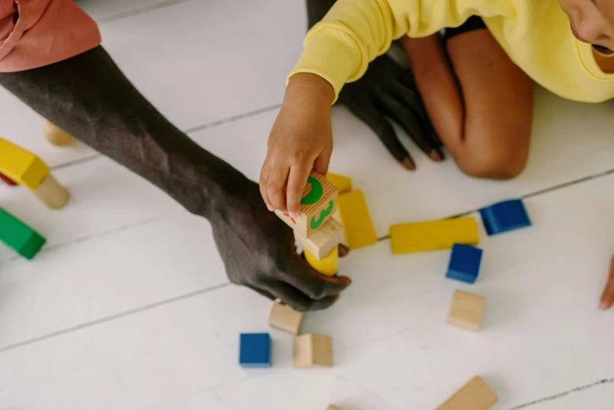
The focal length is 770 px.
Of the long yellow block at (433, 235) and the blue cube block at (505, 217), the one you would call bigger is the long yellow block.
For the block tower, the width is 1.8 inches.
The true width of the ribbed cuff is 2.2 inches.
